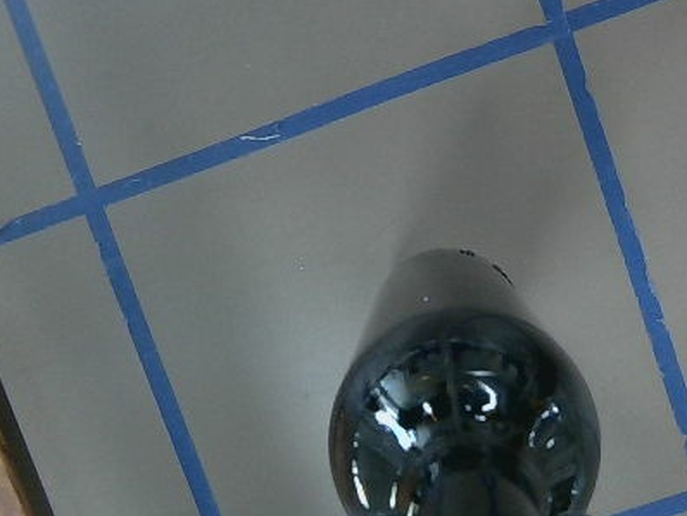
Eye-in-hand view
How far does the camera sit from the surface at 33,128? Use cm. 40.4 centimetres.
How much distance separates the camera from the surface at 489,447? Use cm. 18.2 centimetres.
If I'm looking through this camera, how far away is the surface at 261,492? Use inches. 16.0 inches.
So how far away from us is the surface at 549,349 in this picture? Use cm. 21.6 centimetres.
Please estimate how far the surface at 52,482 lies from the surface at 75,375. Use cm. 5.7 centimetres.
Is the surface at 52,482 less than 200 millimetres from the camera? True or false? False.
